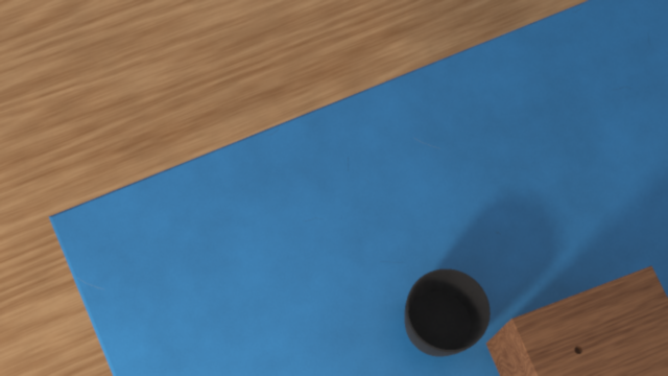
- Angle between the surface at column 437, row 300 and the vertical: 90 degrees
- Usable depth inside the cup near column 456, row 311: 38 mm
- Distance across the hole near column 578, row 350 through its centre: 5 mm
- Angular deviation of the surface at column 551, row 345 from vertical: 90 degrees
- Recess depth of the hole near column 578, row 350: 5 mm
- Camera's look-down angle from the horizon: 69 degrees
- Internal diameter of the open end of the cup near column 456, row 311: 53 mm
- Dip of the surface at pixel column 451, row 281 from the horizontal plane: 83 degrees
